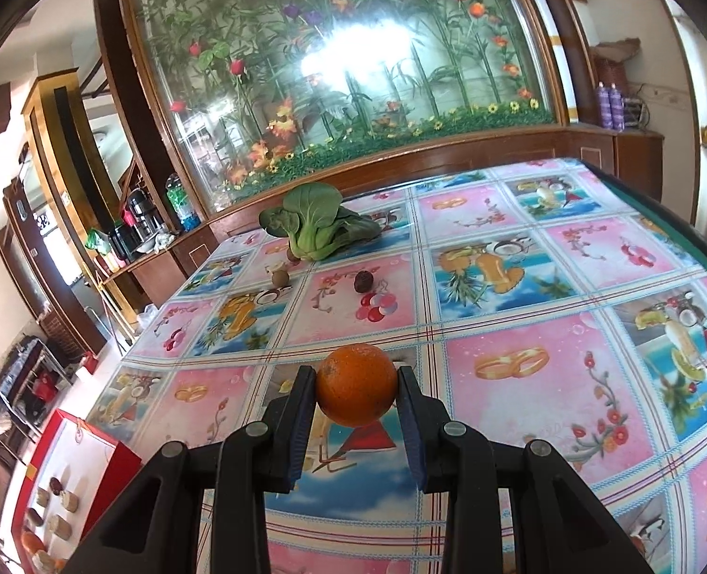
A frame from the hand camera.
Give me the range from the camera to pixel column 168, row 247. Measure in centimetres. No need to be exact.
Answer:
119 centimetres
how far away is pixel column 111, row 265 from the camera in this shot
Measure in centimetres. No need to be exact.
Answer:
135 centimetres
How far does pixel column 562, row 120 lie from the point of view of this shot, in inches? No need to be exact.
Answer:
34 inches
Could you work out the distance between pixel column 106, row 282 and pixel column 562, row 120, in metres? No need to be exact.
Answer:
2.61 metres
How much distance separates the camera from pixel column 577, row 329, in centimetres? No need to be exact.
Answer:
16 centimetres
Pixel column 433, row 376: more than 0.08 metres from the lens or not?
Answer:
Yes
